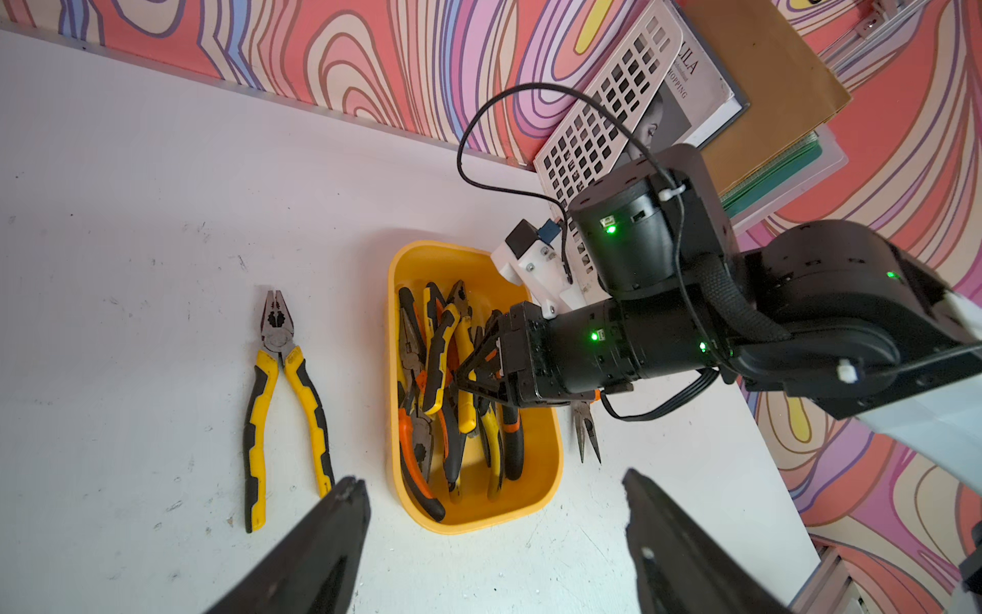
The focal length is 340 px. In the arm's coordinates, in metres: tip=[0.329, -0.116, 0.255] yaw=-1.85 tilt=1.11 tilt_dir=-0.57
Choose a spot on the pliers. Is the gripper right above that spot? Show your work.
Pliers: pixel (277, 352)
Going straight down, the gripper lands at: (343, 522)
Gap right in the picture ≈ -0.079 m
Gap up in the picture ≈ 0.113 m
Picture right, in the arm's axes = (cos(yaw), sin(yaw)) = (cos(-1.85), sin(-1.85)) = (-0.276, -0.961)
Picture up, in the arm's axes = (-sin(yaw), cos(yaw)) = (0.961, -0.276)
Move = gap right × picture right + gap up × picture up = -0.079 × (-0.276, -0.961) + 0.113 × (0.961, -0.276) = (0.130, 0.045) m
Goal = tip + move = (0.329, -0.116) + (0.130, 0.045) = (0.459, -0.071) m
Distance to move = √(0.130² + 0.045²) = 0.138 m
Lined up (within 0.02 m)? 0.138 ≥ 0.02, so no
